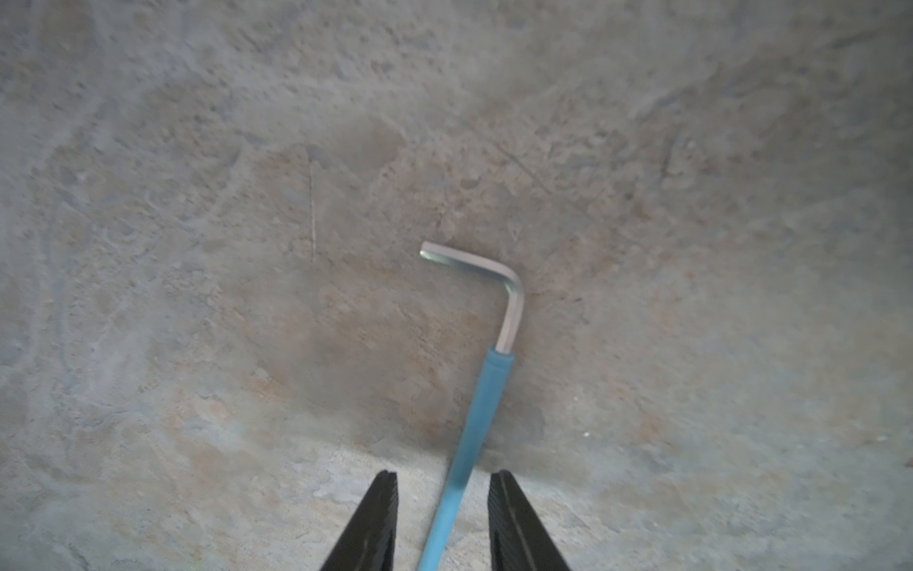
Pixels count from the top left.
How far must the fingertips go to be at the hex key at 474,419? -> Distance is 1.9 centimetres.
